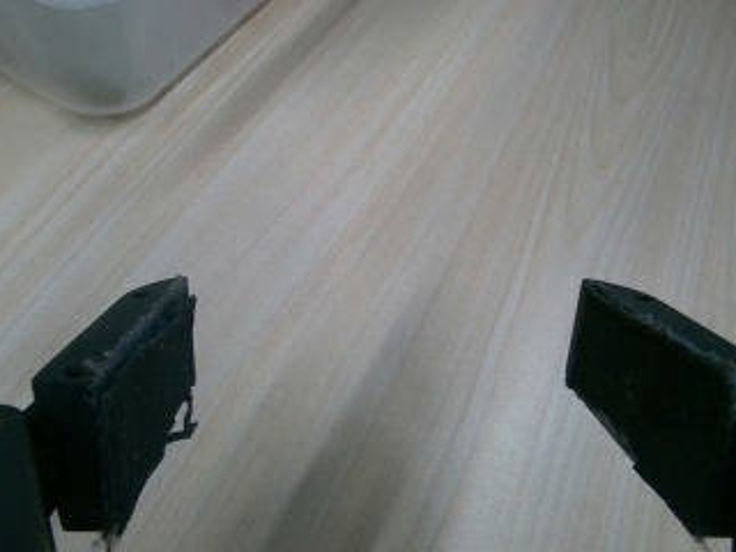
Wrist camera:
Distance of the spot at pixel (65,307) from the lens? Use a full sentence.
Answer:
Measured from the camera, the spot at pixel (65,307) is 13.6cm away.
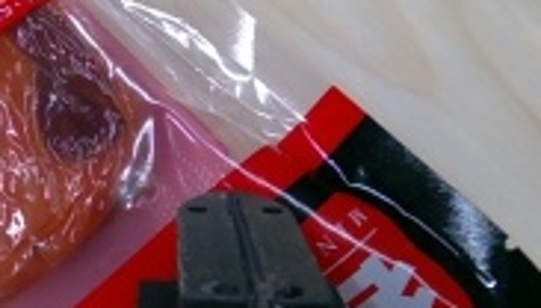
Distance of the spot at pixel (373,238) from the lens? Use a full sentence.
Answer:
Measured from the camera, the spot at pixel (373,238) is 9.8cm away.
